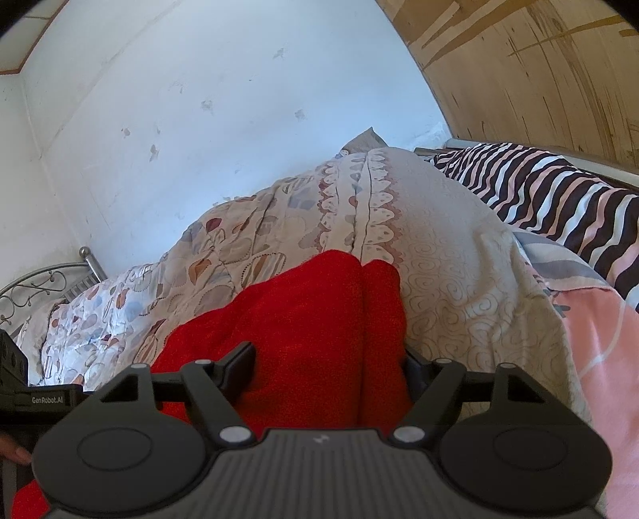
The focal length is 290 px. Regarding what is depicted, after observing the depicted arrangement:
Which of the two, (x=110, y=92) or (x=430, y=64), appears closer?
(x=430, y=64)

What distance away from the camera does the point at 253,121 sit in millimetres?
1240

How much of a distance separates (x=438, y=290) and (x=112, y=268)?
83.73 inches

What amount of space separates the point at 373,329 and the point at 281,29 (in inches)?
58.84

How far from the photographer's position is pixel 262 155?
1312mm

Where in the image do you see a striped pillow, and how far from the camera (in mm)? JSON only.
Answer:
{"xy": [551, 196], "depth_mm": 254}

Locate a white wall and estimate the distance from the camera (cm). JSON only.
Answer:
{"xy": [224, 120], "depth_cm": 124.0}

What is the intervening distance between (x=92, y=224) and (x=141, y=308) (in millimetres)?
1549

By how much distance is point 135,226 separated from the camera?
1.52 metres

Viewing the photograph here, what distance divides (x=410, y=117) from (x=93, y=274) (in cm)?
218.2

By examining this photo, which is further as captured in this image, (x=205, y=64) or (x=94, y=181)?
(x=94, y=181)

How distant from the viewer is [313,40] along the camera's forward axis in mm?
1039

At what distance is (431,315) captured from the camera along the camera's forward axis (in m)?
0.19

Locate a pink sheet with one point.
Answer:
(607, 339)

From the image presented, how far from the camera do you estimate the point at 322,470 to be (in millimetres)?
46

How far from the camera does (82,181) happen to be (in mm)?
1397

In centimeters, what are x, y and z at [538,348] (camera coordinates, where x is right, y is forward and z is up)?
(10.7, 11.5, -3.5)

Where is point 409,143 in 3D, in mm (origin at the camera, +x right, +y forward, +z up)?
(399, 1230, 618)

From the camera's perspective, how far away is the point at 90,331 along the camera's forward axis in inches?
24.68

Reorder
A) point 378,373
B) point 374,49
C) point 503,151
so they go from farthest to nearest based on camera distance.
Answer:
point 374,49, point 503,151, point 378,373
